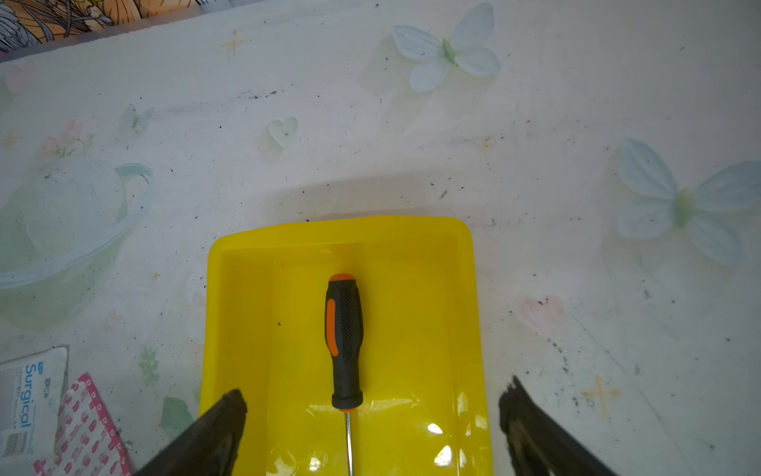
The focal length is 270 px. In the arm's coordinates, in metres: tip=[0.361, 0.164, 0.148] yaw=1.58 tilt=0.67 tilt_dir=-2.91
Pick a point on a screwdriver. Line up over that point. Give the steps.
Screwdriver: pixel (344, 333)
Spot straight below the gripper: (399, 344)
Gap right in the picture ~ -0.040 m
Gap up in the picture ~ 0.011 m
Picture right, in the arm's axes = (cos(yaw), sin(yaw)) = (cos(1.58), sin(1.58)) = (-0.009, 1.000)
Picture up, in the arm's axes = (-sin(yaw), cos(yaw)) = (-1.000, -0.009)
Move = gap right * picture right + gap up * picture up = -0.040 * (-0.009, 1.000) + 0.011 * (-1.000, -0.009) = (-0.011, -0.040) m
New position = tip + move = (0.361, 0.164) + (-0.011, -0.040) = (0.350, 0.124) m
Distance to move = sqrt((-0.011)**2 + (-0.040)**2) = 0.041 m
Lined up to begin with (within 0.02 m)? 0.041 >= 0.02, so no
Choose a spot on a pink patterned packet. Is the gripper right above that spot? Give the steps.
Pink patterned packet: pixel (86, 425)
Spot straight below the gripper: (399, 344)
Gap right in the picture ~ -0.308 m
Gap up in the picture ~ -0.074 m
Picture right, in the arm's axes = (cos(yaw), sin(yaw)) = (cos(1.58), sin(1.58)) = (-0.009, 1.000)
Picture up, in the arm's axes = (-sin(yaw), cos(yaw)) = (-1.000, -0.009)
Move = gap right * picture right + gap up * picture up = -0.308 * (-0.009, 1.000) + (-0.074) * (-1.000, -0.009) = (0.077, -0.307) m
New position = tip + move = (0.361, 0.164) + (0.077, -0.307) = (0.438, -0.143) m
Distance to move = sqrt(0.077**2 + (-0.307)**2) = 0.317 m
Lined up (within 0.02 m)? 0.317 >= 0.02, so no
